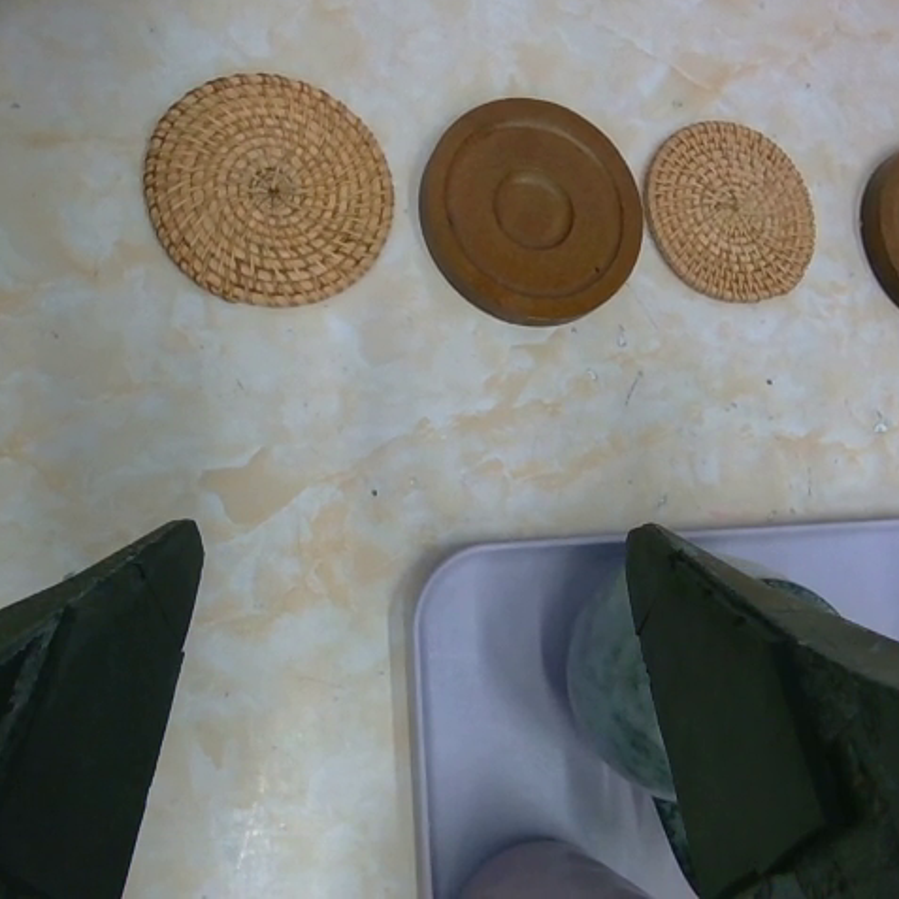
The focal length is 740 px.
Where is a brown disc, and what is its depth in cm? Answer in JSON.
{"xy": [532, 210], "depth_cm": 34.4}
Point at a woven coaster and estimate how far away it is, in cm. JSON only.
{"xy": [268, 181], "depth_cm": 31.8}
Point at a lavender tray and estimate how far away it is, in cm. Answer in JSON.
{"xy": [506, 768], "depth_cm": 30.9}
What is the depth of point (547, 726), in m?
0.316
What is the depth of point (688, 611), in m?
0.116
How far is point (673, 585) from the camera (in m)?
0.123
